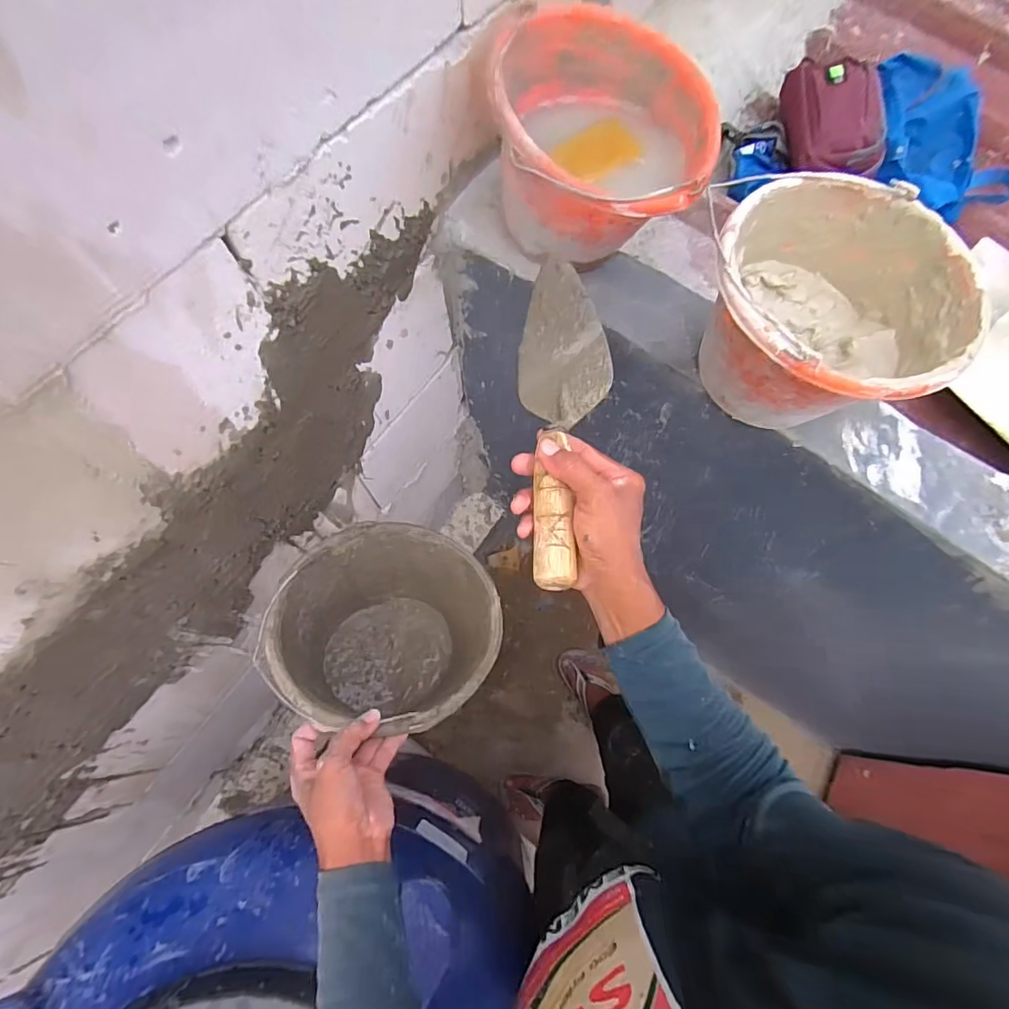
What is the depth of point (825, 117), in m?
0.663
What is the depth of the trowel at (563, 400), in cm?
43.5
